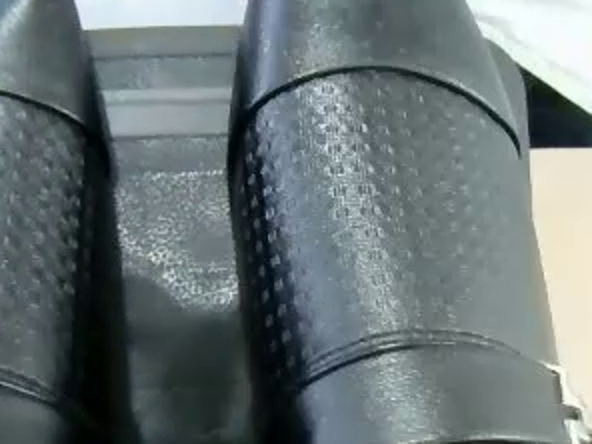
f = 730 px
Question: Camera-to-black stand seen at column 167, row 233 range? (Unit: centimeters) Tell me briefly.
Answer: Roughly 20.6 cm from the viewpoint.

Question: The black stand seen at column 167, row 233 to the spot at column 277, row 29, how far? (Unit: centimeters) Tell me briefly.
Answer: About 6.7 cm apart.

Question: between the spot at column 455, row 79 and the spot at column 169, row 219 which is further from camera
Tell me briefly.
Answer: The spot at column 169, row 219 is further away.

